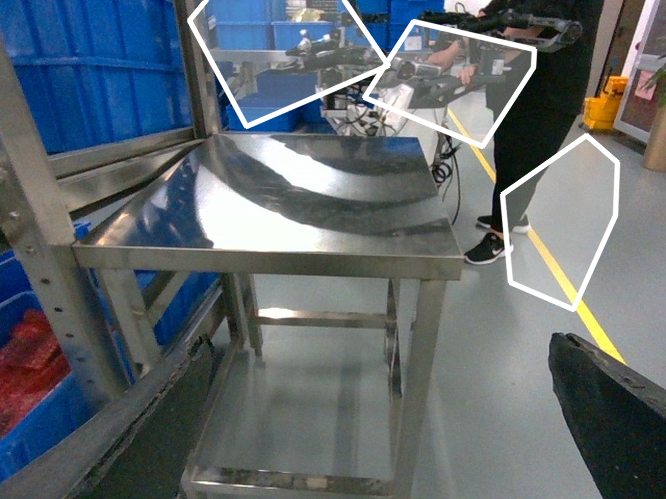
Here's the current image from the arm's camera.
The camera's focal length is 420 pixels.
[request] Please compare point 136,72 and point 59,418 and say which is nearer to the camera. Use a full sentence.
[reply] Checking point 136,72 against point 59,418, the one with less depth is point 59,418.
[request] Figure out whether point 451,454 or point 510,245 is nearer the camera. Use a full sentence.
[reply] Of point 510,245 and point 451,454, the lower depth value goes to point 451,454.
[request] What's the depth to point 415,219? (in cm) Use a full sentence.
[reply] Measured from the camera, point 415,219 is 66.1 cm away.
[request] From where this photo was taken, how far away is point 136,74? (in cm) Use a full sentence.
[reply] The scene depth at point 136,74 is 90.3 cm.
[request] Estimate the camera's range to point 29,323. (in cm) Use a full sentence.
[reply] The distance between the lens and point 29,323 is 101.9 cm.
